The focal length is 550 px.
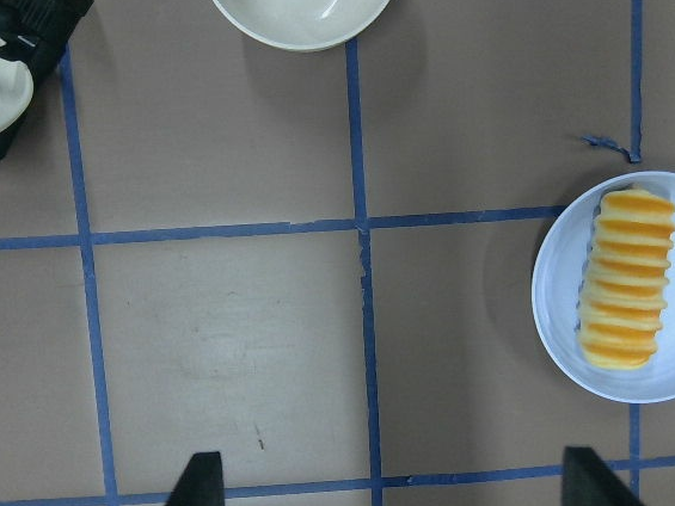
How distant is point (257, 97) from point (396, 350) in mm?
251

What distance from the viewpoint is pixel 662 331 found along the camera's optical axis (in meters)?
0.495

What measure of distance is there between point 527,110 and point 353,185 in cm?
16.4

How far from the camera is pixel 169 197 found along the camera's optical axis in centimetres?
47.9

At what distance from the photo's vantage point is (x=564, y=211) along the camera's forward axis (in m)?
0.458

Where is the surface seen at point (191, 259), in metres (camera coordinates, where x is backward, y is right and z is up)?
(-0.484, -0.127, -0.006)

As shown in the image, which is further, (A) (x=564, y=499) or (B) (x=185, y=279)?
(B) (x=185, y=279)

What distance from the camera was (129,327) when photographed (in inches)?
19.25

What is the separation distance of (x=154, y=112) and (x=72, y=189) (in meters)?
0.096

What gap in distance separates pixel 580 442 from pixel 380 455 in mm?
185

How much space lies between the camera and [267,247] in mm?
484

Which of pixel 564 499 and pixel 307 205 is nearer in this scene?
pixel 564 499

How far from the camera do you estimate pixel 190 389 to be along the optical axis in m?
0.495

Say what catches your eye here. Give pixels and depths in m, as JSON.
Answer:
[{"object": "bread", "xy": [626, 277], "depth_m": 0.446}]

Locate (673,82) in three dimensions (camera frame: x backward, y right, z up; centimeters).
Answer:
(-47.8, 29.2, 14.8)

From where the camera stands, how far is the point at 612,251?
1.489 ft

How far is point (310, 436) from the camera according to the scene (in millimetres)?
500
